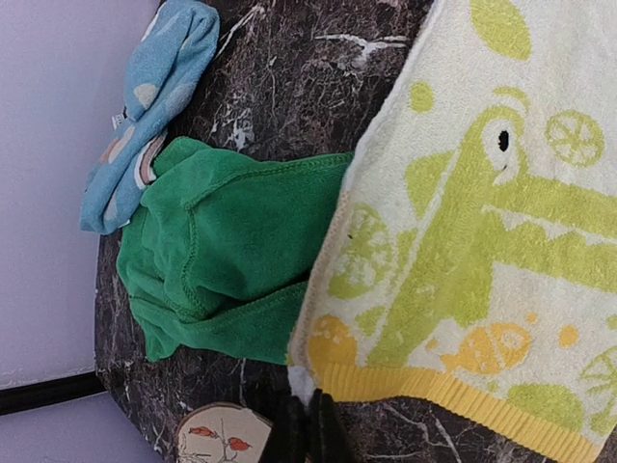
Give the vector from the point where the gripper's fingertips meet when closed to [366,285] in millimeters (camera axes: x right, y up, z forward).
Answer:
(29, 29, 61)

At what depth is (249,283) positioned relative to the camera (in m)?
0.20

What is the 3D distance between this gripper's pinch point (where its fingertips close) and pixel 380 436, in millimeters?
128

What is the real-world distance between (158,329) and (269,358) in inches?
5.73

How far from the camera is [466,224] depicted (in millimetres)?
147

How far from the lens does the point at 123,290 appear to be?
0.36 m

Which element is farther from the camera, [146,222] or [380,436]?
[146,222]

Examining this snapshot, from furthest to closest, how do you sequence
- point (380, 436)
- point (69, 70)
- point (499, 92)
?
point (69, 70)
point (380, 436)
point (499, 92)

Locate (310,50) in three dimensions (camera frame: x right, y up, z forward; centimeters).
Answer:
(0.8, 13.1, 21.4)

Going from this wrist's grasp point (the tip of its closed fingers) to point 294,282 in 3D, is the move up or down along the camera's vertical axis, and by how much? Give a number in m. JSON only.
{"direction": "up", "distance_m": 0.026}

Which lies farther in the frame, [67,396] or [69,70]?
[67,396]

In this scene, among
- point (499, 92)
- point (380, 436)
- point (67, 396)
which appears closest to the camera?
point (499, 92)

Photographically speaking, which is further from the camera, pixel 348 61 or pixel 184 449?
pixel 184 449

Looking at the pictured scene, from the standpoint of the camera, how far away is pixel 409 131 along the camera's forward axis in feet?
0.47

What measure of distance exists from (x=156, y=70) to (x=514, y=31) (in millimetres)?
278

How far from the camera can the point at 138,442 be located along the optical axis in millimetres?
395

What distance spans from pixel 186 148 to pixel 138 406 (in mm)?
335

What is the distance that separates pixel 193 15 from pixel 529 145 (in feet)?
0.89

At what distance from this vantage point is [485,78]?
0.14m

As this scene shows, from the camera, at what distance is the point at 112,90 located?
0.37m

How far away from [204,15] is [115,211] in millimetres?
202

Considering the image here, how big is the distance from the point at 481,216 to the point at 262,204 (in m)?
0.12

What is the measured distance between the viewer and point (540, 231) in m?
0.13

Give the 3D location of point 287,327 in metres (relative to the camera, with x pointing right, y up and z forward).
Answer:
(-0.007, -0.055, 0.188)

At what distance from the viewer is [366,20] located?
190 mm

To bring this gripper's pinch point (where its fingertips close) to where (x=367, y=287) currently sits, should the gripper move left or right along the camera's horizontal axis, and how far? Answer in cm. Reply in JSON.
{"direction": "right", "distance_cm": 3.0}

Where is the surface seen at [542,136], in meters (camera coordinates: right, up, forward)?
(0.121, 0.048, 0.130)
